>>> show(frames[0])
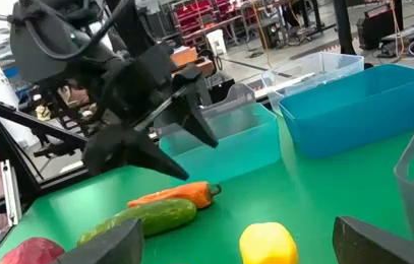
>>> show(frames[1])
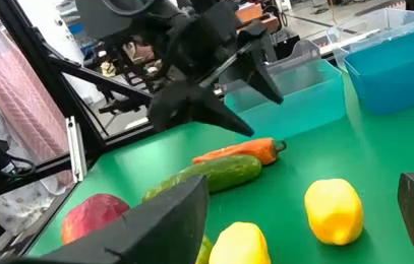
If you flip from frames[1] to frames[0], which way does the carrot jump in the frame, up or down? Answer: down
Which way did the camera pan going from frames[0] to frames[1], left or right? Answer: left
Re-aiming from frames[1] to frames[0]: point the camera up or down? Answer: up
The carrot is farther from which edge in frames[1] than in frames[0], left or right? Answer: left
